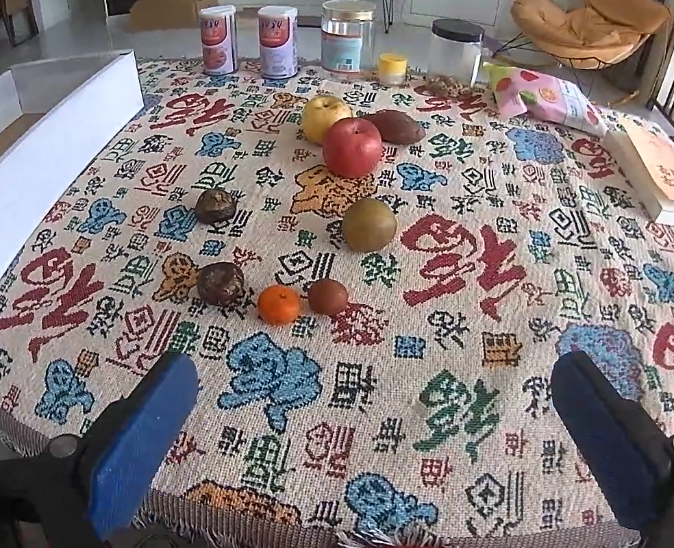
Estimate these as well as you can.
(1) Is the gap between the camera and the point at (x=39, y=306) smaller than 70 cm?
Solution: Yes
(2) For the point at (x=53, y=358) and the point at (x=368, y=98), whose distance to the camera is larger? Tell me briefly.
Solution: The point at (x=368, y=98).
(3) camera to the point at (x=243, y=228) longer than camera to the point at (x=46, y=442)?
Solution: Yes
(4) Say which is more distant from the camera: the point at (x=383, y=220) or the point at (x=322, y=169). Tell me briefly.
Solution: The point at (x=322, y=169) is more distant.
